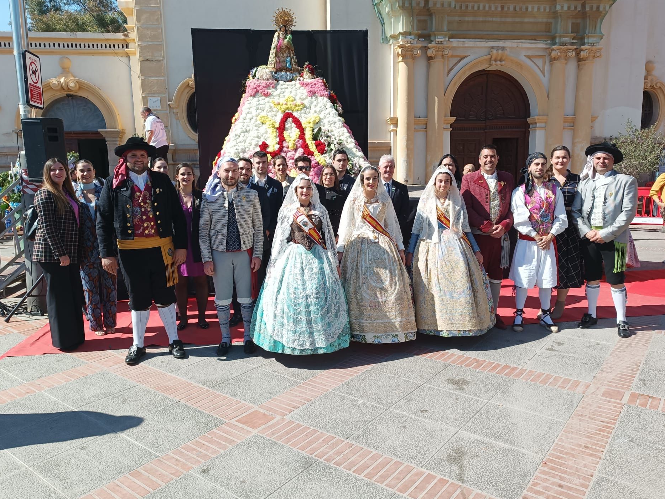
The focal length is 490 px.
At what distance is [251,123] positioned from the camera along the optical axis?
701 cm

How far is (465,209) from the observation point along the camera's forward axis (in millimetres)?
4868

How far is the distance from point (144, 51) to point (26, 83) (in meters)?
7.65

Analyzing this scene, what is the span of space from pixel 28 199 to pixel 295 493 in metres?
4.67

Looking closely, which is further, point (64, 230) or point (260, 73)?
point (260, 73)

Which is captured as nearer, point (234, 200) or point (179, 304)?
point (234, 200)

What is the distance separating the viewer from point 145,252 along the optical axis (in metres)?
4.28

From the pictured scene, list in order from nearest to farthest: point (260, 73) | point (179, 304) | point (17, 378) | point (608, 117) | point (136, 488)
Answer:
point (136, 488)
point (17, 378)
point (179, 304)
point (260, 73)
point (608, 117)

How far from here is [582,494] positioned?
2520mm

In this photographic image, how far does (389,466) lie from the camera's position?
278 centimetres

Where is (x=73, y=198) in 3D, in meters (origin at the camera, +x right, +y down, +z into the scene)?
(-2.55, -0.50, 4.82)

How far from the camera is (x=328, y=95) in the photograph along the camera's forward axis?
24.6 feet

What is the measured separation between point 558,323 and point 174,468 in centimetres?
418

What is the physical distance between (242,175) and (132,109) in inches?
413

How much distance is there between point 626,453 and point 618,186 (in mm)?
2820

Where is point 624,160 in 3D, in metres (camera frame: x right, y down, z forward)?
(7.40, -2.24, 12.48)

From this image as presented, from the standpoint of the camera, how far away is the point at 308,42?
8.69 m

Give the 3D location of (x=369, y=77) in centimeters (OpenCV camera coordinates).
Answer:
(91, -426, 1217)

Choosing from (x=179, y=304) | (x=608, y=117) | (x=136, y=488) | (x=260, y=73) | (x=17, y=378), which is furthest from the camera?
(x=608, y=117)

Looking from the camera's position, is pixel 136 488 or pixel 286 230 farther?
pixel 286 230

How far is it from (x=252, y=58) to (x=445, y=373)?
654cm

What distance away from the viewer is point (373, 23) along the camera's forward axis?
39.5 feet

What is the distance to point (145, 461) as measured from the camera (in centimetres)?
286
